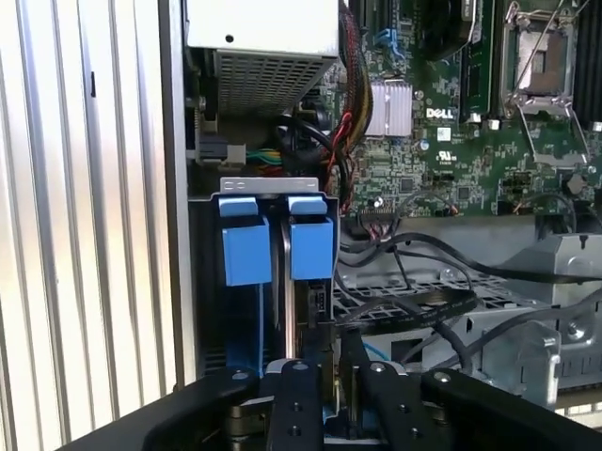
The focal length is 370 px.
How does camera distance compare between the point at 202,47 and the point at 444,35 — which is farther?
the point at 444,35

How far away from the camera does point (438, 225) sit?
0.352 meters

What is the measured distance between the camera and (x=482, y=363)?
269 mm

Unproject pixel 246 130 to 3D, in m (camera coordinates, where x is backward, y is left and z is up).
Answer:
(-0.287, 0.041, 0.077)

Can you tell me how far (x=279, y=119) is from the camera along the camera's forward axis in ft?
0.832

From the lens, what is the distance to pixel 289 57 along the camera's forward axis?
0.510 feet

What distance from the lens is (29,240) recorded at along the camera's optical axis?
0.282 meters

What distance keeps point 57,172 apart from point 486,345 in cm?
34.3

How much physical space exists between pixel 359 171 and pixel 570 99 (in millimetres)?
223

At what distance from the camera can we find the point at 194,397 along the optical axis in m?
0.087

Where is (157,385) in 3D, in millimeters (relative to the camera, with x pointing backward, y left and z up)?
(-314, 121, -132)

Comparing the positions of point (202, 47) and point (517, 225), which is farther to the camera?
point (517, 225)

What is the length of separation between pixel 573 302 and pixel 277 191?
255 millimetres

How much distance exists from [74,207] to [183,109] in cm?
19.8

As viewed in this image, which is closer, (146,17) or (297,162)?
(297,162)

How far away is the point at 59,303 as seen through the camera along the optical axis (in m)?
0.291

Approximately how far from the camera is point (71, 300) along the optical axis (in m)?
0.293
